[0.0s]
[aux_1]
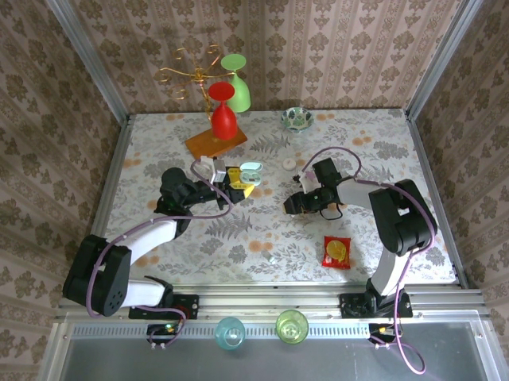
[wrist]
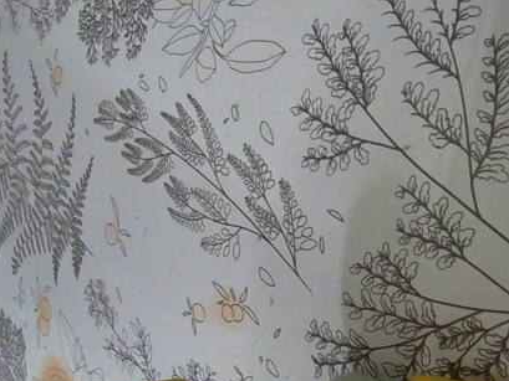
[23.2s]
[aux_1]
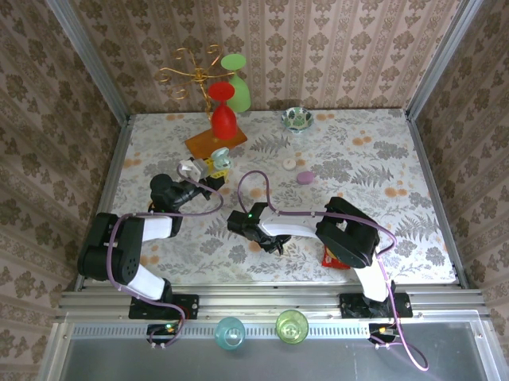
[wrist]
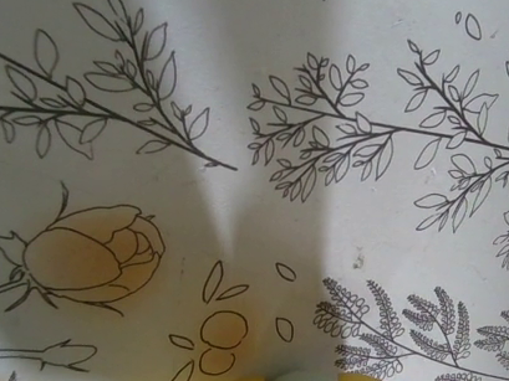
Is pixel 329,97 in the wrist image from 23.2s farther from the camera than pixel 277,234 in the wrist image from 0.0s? no
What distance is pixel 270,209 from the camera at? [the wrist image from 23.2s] 82 mm
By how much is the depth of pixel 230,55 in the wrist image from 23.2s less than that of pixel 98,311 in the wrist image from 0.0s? 113 mm
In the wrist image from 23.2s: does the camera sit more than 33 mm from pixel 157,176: yes
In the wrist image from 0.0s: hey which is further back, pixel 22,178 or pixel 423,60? pixel 22,178
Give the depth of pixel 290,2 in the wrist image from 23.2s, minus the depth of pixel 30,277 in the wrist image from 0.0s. -155 mm
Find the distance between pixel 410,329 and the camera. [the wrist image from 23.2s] 103 mm
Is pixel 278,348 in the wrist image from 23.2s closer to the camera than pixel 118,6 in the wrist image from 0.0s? yes
